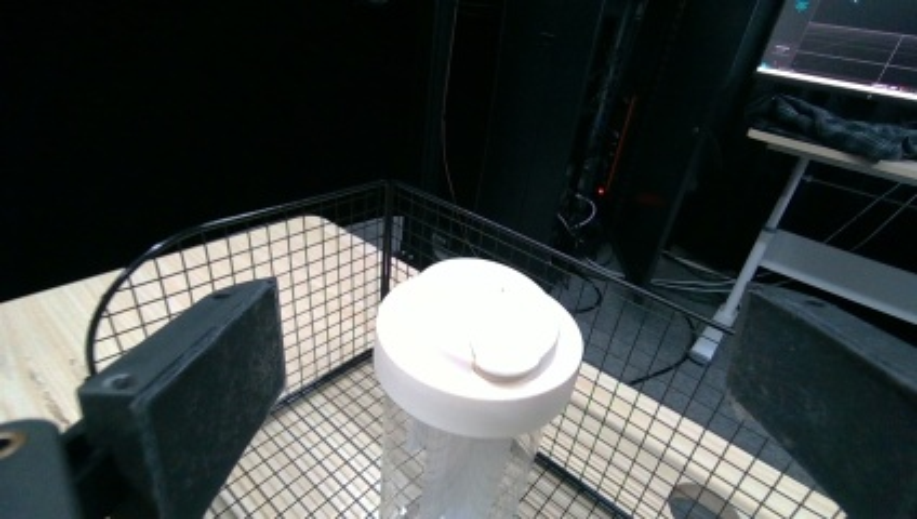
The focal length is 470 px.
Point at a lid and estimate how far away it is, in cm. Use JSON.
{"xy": [479, 340], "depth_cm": 16.6}
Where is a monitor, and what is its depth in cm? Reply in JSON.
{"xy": [842, 44], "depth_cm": 134.8}
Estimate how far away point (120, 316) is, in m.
0.42
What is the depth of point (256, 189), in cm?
123.1
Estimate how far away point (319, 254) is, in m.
0.56
